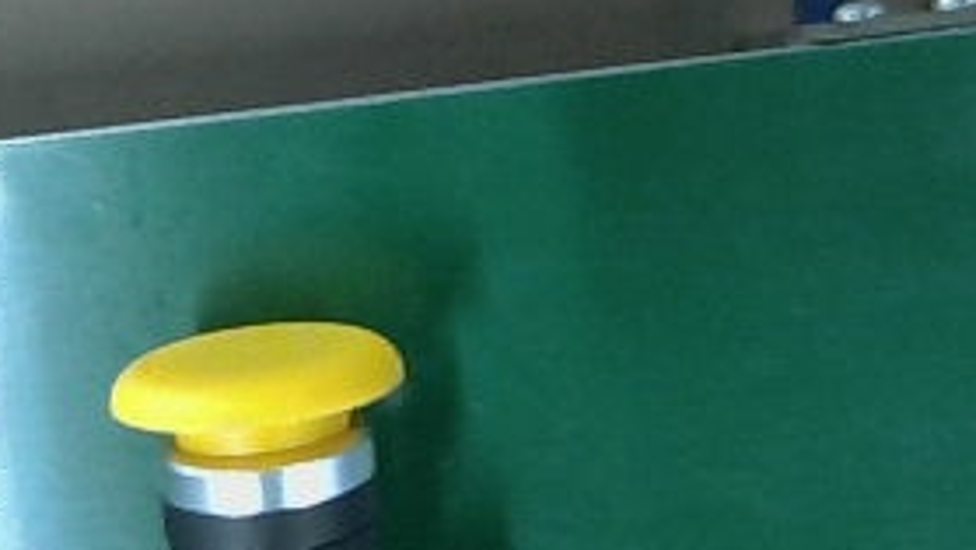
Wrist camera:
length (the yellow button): 0.041 m
